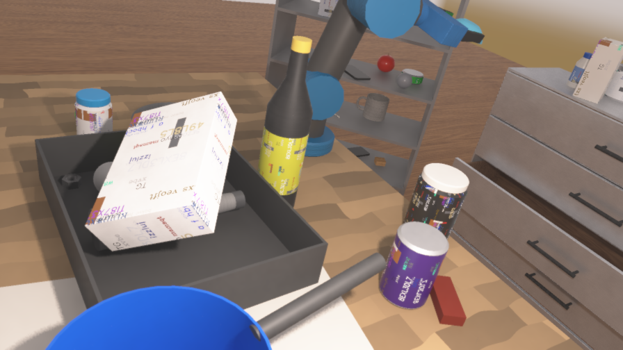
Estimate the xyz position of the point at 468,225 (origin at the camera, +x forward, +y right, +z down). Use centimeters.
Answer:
(168.1, 56.0, 17.9)

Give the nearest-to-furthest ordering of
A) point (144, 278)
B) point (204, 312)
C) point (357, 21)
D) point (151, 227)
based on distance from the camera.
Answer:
1. point (204, 312)
2. point (151, 227)
3. point (144, 278)
4. point (357, 21)

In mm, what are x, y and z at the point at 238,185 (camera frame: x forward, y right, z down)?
(855, -131, 19)

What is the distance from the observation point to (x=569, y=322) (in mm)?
1399

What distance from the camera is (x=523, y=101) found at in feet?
4.735

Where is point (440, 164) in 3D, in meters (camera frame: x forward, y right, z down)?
(0.837, 0.228, -0.018)

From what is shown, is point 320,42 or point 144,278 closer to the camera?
point 144,278

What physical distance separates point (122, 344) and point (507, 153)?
1331mm

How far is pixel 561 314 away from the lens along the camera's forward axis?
141.6cm

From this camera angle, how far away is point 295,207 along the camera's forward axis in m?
0.862

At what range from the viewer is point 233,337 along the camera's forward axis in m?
0.500

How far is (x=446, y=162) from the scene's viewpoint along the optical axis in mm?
2611

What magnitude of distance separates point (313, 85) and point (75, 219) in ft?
1.654

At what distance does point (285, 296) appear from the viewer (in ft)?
2.184

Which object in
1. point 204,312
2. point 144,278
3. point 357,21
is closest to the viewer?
point 204,312

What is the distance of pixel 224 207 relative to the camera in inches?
29.95

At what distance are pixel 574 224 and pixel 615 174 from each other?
1.142 feet

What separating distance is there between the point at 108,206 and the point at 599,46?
4.212 ft

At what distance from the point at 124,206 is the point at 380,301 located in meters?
0.380

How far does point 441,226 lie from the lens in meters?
0.813

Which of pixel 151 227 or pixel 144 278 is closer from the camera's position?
pixel 151 227

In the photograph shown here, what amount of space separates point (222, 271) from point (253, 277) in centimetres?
9.1
